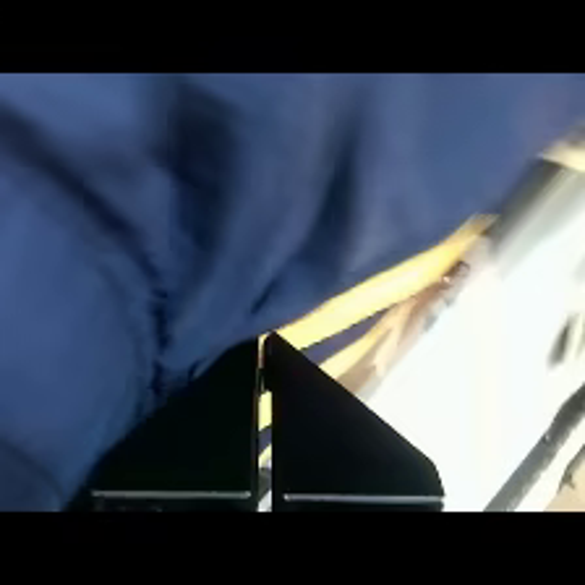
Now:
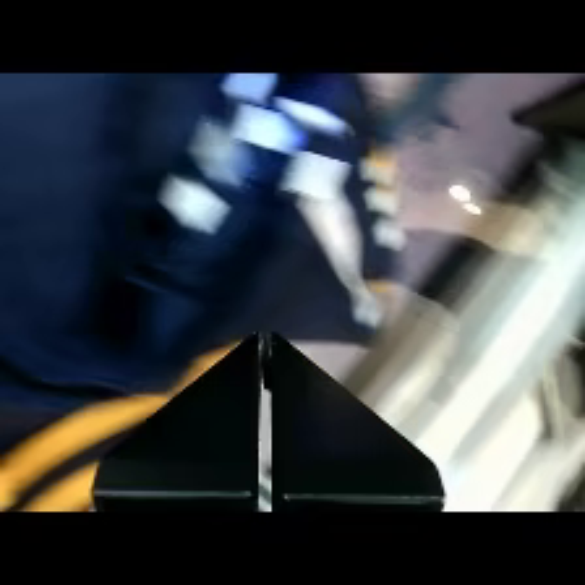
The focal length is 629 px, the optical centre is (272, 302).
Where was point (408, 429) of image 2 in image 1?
[460, 373]
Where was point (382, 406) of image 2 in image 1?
[443, 352]
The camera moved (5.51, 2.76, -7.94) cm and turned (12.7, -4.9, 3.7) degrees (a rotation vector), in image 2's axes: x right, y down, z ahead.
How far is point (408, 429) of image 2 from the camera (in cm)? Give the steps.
Same point in image 1: (460, 373)
Lens distortion: small
With the camera's turn undone = (460, 373) rotated by (-12.7, 4.9, -3.7) degrees = (541, 509)
Parallax in x = 541 - 408 = 133 px
Pixels from centre = 541 - 272 = 269 px
Depth = (focal length × move right - pixels from centre × move ahead) / parallax = (629 × 5.51 - 269 × (-7.94)) / 133 = (3465.79 - (-2135.86)) / 133 = 5601.65 / 133 = 42.1 cm
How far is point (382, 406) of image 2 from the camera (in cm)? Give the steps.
Same point in image 1: (443, 352)
Lens distortion: small
With the camera's turn undone = (443, 352) rotated by (-12.7, 4.9, -3.7) degrees = (519, 487)
Parallax in x = 519 - 382 = 137 px
Pixels from centre = 519 - 272 = 247 px
Depth = (focal length × move right - pixels from centre × move ahead) / parallax = (629 × 5.51 - 247 × (-7.94)) / 137 = (3465.79 - (-1961.18)) / 137 = 5426.97 / 137 = 39.6 cm
